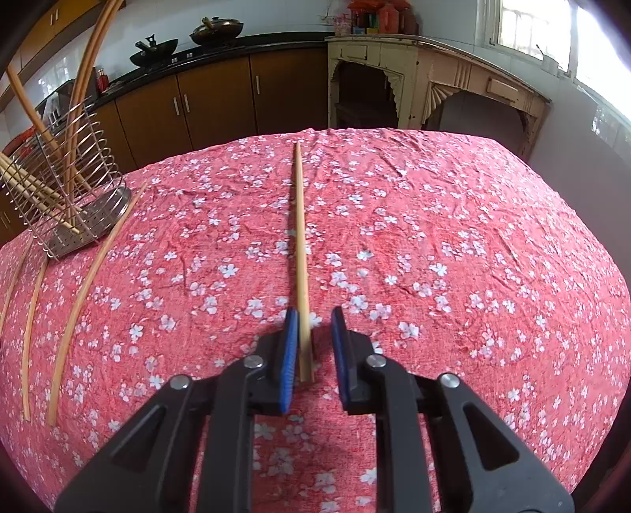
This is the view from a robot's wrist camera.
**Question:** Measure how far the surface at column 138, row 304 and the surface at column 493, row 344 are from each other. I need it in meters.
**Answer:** About 0.226 meters.

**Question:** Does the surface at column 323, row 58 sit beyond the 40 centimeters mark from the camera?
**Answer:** Yes.

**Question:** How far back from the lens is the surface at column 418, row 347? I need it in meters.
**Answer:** About 0.114 meters.

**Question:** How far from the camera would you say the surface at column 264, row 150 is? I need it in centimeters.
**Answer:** About 25.5 centimeters.

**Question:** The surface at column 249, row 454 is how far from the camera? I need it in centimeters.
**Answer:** About 4.4 centimeters.

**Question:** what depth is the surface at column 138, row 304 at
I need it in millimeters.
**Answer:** About 127 millimeters.

